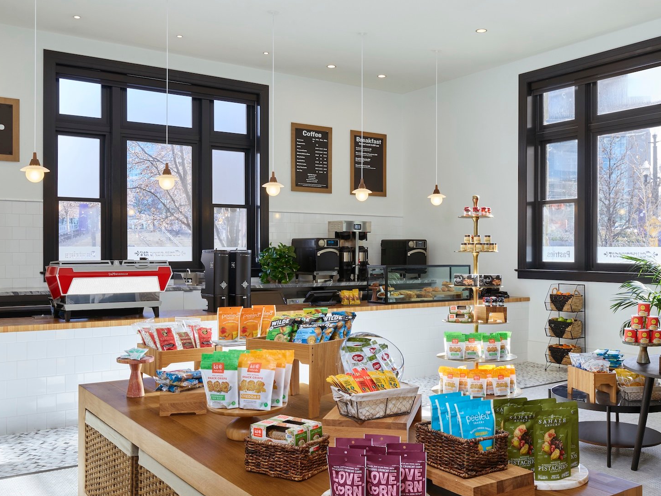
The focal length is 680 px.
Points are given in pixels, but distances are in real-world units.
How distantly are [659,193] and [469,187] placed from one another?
8.43 feet

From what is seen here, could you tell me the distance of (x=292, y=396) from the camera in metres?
2.77

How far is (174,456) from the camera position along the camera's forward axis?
2182 millimetres

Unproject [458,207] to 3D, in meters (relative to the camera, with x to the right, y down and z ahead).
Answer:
(1.72, -0.53, 8.98)

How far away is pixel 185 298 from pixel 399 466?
6526 mm

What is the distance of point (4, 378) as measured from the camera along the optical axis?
498 cm

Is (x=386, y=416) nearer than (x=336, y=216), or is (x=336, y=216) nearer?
(x=386, y=416)

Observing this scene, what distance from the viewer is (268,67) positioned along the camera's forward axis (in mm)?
8756

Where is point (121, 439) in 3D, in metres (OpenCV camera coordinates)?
(-0.82, 0.76, 2.71)

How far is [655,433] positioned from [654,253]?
10.2ft

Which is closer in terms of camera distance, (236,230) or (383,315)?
(383,315)

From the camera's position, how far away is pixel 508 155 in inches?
326

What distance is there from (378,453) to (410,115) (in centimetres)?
877

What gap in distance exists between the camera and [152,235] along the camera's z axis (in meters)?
8.23

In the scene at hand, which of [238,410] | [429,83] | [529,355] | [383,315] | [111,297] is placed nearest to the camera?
[238,410]

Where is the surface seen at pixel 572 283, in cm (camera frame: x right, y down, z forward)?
(275, 40, 751)

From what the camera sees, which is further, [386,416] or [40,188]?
[40,188]

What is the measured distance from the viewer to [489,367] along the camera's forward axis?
7.98ft

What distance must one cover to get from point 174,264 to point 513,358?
510 cm

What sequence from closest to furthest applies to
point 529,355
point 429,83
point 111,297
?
point 111,297 < point 529,355 < point 429,83

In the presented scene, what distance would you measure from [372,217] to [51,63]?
173 inches

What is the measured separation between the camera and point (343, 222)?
8.58 metres

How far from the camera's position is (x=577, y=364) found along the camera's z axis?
14.0 feet
